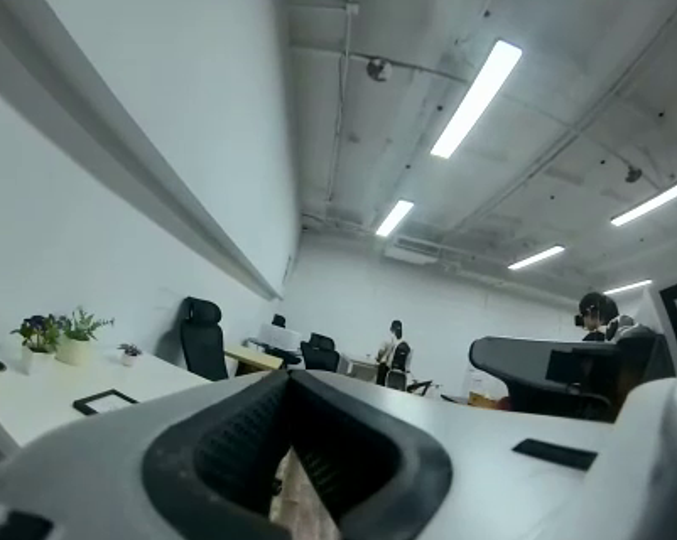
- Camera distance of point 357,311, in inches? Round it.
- It's 196 inches away.
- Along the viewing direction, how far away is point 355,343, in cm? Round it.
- Depth: 484 centimetres.
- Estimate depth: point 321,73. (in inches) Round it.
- I'd say 73 inches.
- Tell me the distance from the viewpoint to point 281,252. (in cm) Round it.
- 337 centimetres or so.
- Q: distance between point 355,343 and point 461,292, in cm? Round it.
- Just about 244 centimetres.
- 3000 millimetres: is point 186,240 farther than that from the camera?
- no
